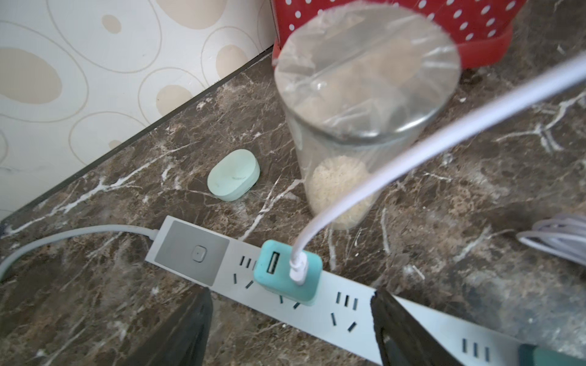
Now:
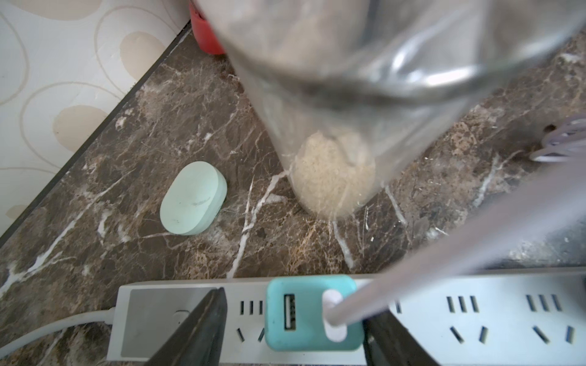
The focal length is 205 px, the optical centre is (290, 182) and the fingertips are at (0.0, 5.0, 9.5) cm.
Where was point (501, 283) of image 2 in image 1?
[445, 321]
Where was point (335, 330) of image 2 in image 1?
[296, 273]
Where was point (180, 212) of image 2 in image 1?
[222, 180]
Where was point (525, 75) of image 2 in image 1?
[539, 167]
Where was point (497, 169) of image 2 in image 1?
[485, 238]
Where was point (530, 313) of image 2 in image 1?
[460, 352]
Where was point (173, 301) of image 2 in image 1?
[198, 238]
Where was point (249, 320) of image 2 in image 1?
[244, 271]
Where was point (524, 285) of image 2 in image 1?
[465, 330]
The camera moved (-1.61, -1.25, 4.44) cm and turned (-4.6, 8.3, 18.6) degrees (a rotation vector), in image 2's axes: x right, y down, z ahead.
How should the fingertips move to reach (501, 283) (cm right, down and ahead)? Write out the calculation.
In image 1: (445, 321)
Lens distortion: small
With the camera's turn undone = (445, 321) rotated by (4.6, -8.3, -18.6) degrees = (426, 243)
Disparity in x = 426 − 501 = -75 px
Pixels from centre = 426 − 290 = 136 px
Depth = (focal length × move right − pixels from centre × move ahead) / disparity = (205 × (-1.61) − 136 × 4.44) / (-75) = (-330.05 − 603.84) / (-75) = -933.89 / (-75) = 12.5 cm
Right of the camera ≈ 12.9 cm
Down from the camera ≈ 5.8 cm
From the fingertips = (right, down, depth) − fingertips = (12.9, 5.8, 12.5) − (0.0, 5.0, 9.5) = (12.9, 0.8, 3.0) cm
Would closing now pinch that exact spot? no
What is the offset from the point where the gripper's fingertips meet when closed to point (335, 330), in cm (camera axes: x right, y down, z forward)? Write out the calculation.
In image 1: (296, 273)
Lens distortion: small
With the camera's turn undone = (296, 273) rotated by (4.6, -8.3, -18.6) degrees = (292, 252)
Disparity in y = 252 − 330 = -78 px
Pixels from centre = 252 − 182 = 70 px
Depth = (focal length × move down − pixels from centre × move ahead) / disparity = (205 × (-1.25) − 70 × 4.44) / (-78) = (-256.25 − 310.8) / (-78) = -567.05 / (-78) = 7.3 cm
Right of the camera ≈ 1.6 cm
Down from the camera ≈ 4.9 cm
From the fingertips = (right, down, depth) − fingertips = (1.6, 4.9, 7.3) − (0.0, 5.0, 9.5) = (1.6, -0.1, -2.2) cm
Would closing now pinch that exact spot? maybe
